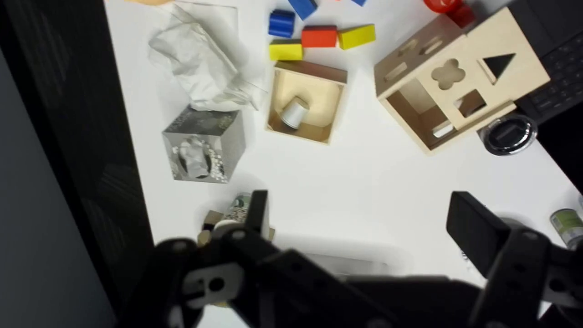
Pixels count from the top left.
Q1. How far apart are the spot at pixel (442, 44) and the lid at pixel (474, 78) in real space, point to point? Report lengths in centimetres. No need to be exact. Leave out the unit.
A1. 7

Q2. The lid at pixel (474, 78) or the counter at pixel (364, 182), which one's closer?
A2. lid

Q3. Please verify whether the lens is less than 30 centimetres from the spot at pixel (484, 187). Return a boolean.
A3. False

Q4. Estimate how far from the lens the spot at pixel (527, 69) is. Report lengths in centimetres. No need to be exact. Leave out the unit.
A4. 44

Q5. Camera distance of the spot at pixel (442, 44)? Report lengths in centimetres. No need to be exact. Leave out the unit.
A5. 46

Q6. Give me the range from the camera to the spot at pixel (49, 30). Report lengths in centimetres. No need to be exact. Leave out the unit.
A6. 154

